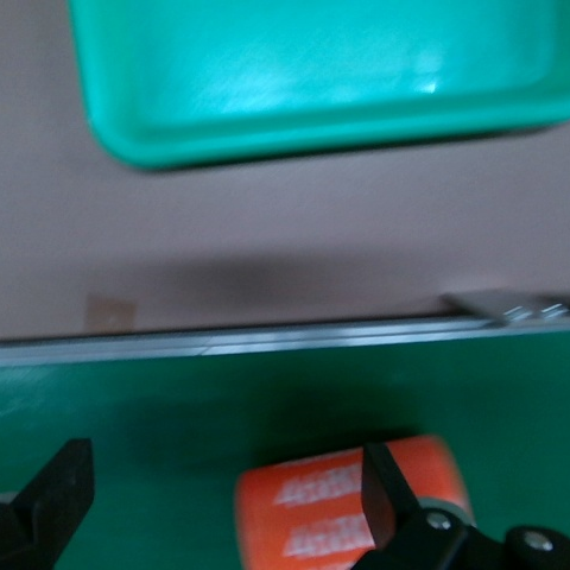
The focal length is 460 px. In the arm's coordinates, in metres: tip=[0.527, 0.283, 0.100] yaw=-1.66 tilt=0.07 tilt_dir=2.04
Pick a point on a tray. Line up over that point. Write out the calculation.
Tray: pixel (191, 82)
Where the gripper would land: (241, 411)
Offset right in the picture ≈ -0.028 m
Offset up in the picture ≈ 0.154 m
Picture right, in the arm's axes = (cos(yaw), sin(yaw)) = (cos(-1.66), sin(-1.66)) = (-0.089, -0.996)
Picture up, in the arm's axes = (-sin(yaw), cos(yaw)) = (0.996, -0.089)
Move = offset right * picture right + offset up * picture up = -0.028 * (-0.089, -0.996) + 0.154 * (0.996, -0.089) = (0.156, 0.014) m
Target = tip + move = (0.527, 0.283) + (0.156, 0.014) = (0.683, 0.297) m
Length of the move = sqrt(0.156^2 + 0.014^2) = 0.157 m
Lined up before the move (within 0.02 m)? 0.157 >= 0.02, so no
